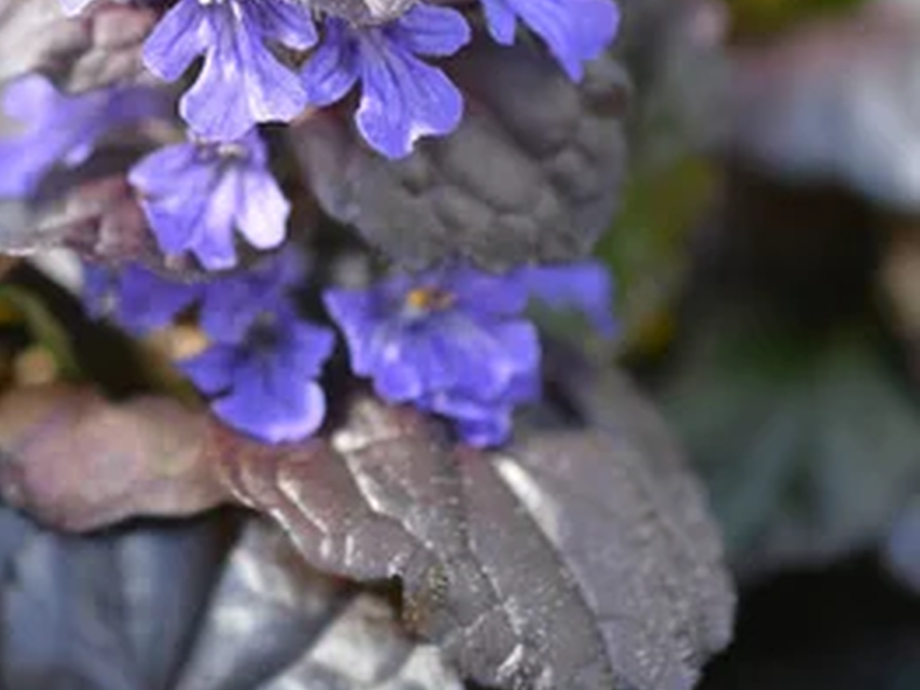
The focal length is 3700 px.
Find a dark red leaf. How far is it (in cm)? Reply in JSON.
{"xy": [519, 544], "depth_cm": 25.4}
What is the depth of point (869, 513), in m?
0.314
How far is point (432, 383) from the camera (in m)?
0.260
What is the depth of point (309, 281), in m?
0.268
